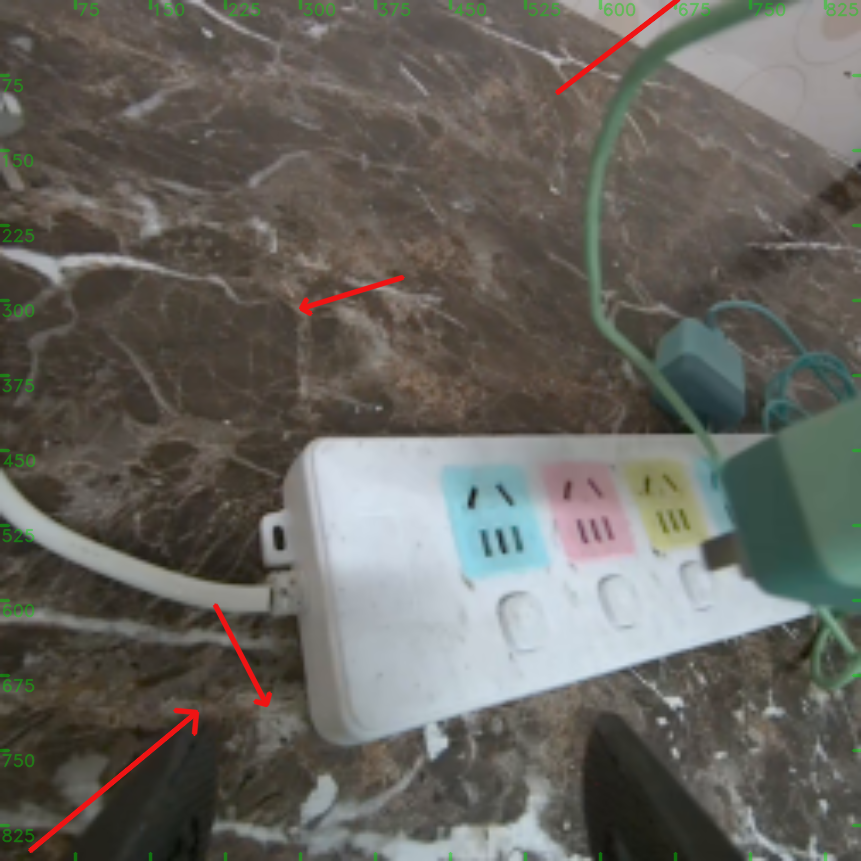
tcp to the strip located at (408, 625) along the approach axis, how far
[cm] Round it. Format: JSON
{"estimate_cm": 5}
